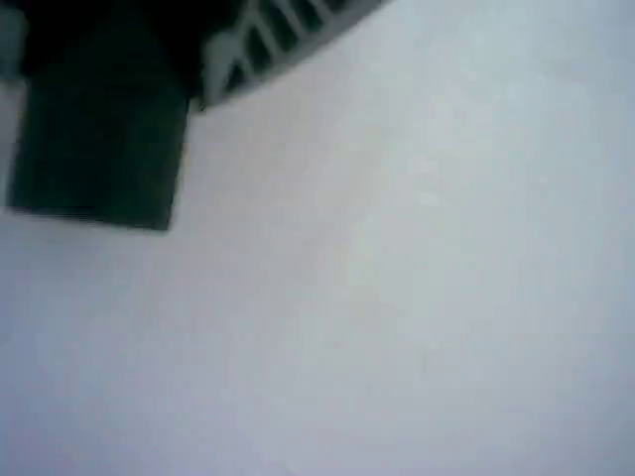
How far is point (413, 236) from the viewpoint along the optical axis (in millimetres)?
147

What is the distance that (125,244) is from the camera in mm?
175

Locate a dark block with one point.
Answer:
(99, 138)

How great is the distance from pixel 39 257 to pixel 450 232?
6.34 inches

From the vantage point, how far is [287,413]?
156mm

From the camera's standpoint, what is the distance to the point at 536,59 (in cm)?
13.7

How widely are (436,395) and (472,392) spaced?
0.037 feet

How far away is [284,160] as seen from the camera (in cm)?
15.9

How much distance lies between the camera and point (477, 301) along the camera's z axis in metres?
0.141

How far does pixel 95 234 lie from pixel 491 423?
0.157 m

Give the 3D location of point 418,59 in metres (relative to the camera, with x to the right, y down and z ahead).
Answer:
(0.035, -0.056, 0.147)

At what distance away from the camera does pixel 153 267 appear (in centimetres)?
17.1

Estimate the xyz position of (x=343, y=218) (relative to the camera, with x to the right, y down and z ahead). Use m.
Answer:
(0.011, -0.004, 0.153)

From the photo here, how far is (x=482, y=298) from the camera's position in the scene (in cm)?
14.0
